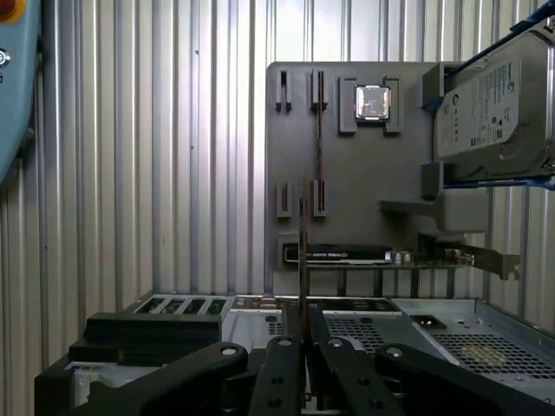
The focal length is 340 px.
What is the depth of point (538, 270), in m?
0.369
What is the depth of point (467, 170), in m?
0.294
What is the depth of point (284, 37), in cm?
35.3
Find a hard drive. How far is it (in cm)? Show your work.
Position in the image: (494, 116)
Opposite edges: (494, 49), (494, 179)
Span in pixels = 179 − 49 = 130 px
Physical span ≈ 9.9 cm
Distance = focal length × physical span / span in pixels = 340 × 9.9 / 130 = 25.9 cm
